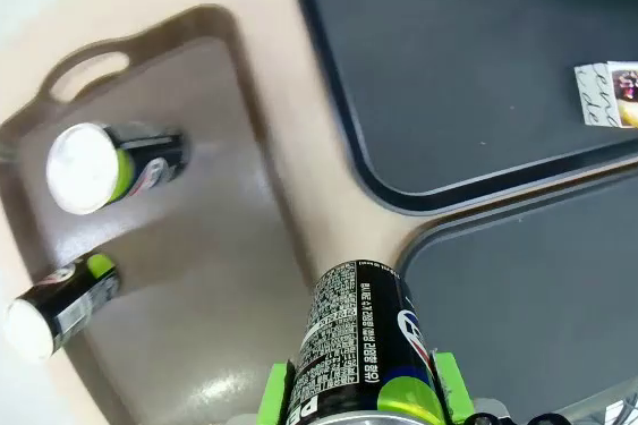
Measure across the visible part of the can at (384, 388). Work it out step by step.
Physical span ≈ 4.3 cm
Opposite edges: (292, 388), (435, 388)
Apparent span = 435 - 292 = 143 px
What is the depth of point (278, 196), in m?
0.33
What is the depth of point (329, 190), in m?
0.33
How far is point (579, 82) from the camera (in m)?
0.29
